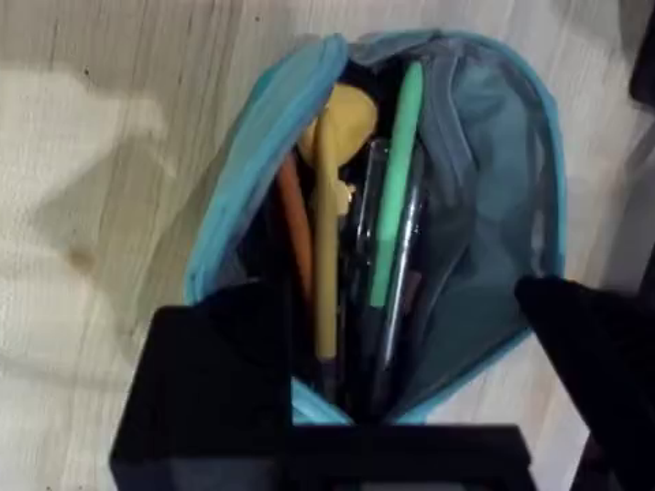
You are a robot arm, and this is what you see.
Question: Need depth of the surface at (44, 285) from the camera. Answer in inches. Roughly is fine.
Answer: approx. 9 in

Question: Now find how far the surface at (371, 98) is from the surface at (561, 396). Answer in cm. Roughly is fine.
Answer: approx. 26 cm

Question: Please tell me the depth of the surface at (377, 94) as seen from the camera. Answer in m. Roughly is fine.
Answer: approx. 0.24 m

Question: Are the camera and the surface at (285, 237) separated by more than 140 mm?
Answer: yes

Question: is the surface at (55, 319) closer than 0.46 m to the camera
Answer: yes

